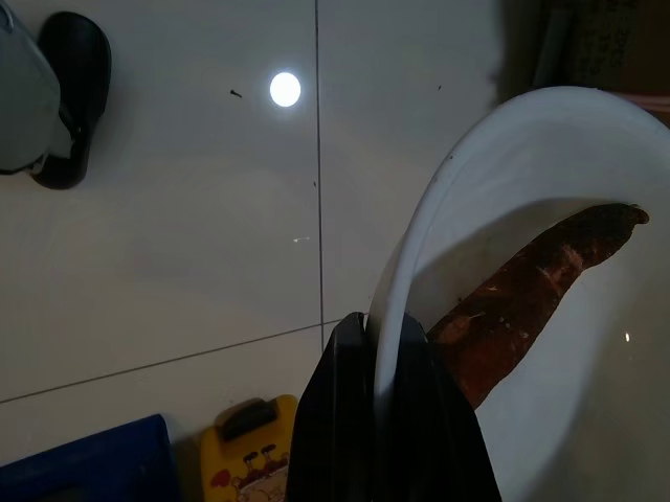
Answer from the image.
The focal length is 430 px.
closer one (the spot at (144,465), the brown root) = brown root
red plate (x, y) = No red plate visible
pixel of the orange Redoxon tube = Not in frame
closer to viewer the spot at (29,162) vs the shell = Shell not visible
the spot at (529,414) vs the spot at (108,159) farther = spot at (108,159)
